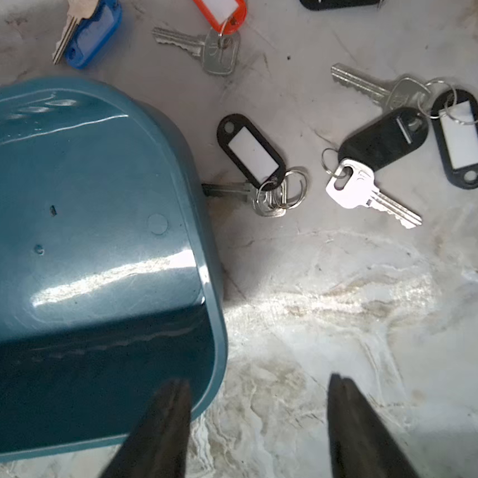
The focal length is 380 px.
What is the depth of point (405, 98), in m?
0.195
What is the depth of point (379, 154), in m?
0.200
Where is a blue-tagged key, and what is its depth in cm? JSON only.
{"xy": [98, 27], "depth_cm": 22.1}
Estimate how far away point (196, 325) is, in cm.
23.3
